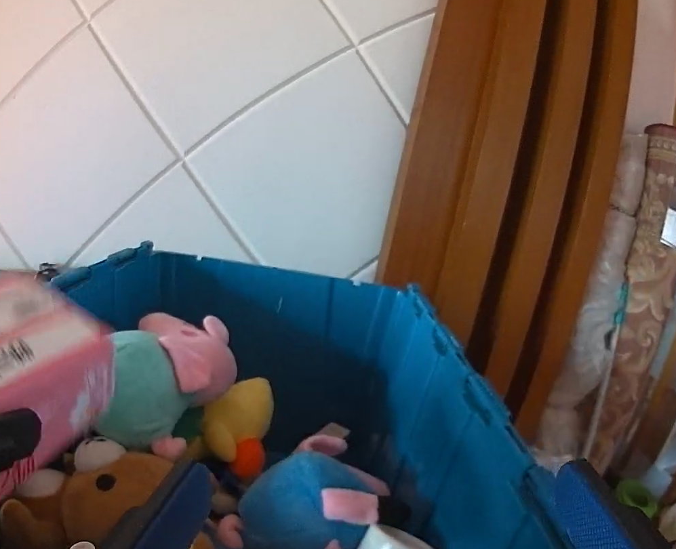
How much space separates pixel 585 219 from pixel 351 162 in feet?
1.745

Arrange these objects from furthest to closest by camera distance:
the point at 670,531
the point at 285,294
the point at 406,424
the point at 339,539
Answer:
the point at 670,531
the point at 285,294
the point at 406,424
the point at 339,539

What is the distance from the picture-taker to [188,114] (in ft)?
2.554

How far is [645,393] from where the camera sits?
3.115 feet

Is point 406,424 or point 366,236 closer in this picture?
point 406,424

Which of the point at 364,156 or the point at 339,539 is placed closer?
the point at 339,539

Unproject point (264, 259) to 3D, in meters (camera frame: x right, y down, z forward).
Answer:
(-0.155, -0.033, 0.880)

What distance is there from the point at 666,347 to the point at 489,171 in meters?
0.794

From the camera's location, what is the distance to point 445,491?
26.2cm

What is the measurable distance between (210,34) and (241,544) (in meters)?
0.876

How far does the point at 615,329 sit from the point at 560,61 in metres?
0.671

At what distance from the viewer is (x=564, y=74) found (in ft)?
2.392

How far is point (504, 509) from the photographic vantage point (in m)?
0.185

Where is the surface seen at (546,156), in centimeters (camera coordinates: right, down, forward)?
(42.0, -25.8, 76.9)

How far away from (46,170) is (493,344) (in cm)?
106.0

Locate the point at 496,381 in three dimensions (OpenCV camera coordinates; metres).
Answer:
(0.360, 0.239, 0.882)

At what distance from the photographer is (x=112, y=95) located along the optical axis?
732 millimetres

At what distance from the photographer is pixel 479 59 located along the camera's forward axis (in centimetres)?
73.8

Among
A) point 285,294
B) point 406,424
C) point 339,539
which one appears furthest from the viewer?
point 285,294

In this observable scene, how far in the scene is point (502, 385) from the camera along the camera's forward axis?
88.9 cm

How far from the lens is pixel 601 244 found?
2.878 ft

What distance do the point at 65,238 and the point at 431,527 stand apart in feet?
2.912

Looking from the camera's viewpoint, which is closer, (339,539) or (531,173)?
(339,539)
